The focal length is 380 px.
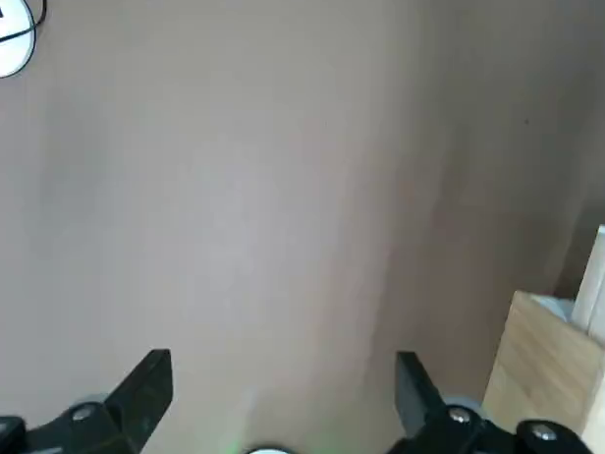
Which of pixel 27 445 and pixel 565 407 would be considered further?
pixel 565 407

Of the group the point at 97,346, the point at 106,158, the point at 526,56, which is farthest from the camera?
the point at 97,346

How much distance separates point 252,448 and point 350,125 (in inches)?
23.70

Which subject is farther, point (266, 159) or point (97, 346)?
point (97, 346)

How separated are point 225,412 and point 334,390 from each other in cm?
20.3

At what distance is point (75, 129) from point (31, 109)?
72 mm

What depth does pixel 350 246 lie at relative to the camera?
61.7 cm

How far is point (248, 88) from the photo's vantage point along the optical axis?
57.8cm

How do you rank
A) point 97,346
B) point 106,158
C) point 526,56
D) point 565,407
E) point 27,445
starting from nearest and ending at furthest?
1. point 27,445
2. point 565,407
3. point 526,56
4. point 106,158
5. point 97,346

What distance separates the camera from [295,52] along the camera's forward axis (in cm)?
56.5

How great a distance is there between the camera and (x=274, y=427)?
688 mm

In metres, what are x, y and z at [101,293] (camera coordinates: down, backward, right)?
(0.114, -0.652, -0.345)

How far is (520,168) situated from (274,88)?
395 millimetres

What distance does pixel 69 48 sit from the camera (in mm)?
579

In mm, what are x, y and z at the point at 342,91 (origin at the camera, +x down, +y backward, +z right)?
(-202, -573, 60)

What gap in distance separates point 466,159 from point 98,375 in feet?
2.399

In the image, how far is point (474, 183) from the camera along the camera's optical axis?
58.9 cm

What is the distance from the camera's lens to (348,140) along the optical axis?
1.921 ft

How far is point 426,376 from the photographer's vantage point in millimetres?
117

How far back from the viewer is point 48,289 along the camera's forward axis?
0.655 m

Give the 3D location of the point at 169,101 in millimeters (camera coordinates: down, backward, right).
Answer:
(-192, -587, -204)

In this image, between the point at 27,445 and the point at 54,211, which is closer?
the point at 27,445

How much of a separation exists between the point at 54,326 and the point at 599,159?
93.9cm
